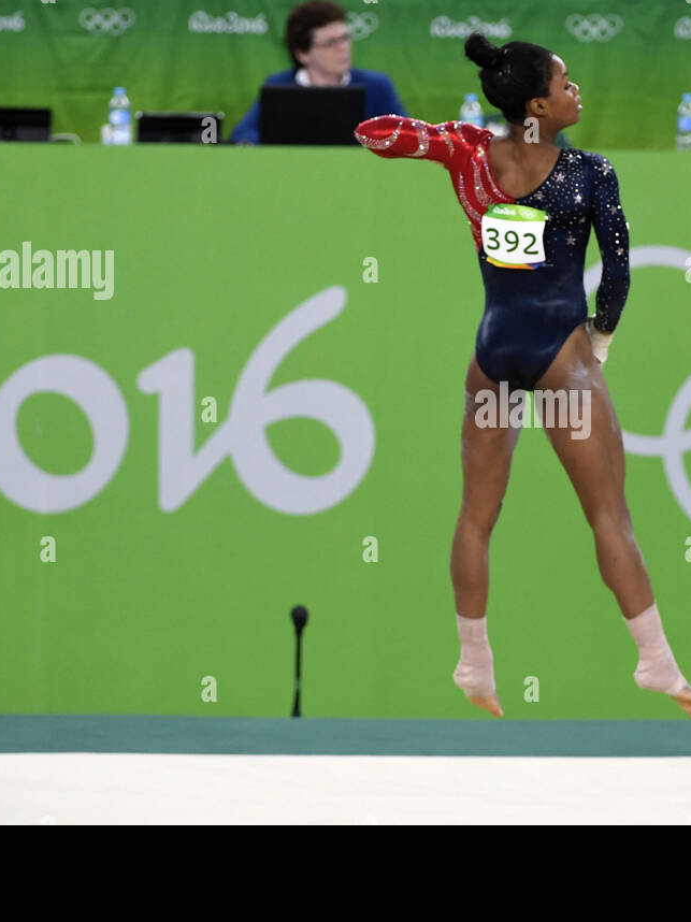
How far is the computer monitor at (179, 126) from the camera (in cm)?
1444.5
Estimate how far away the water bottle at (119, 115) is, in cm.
1549.2
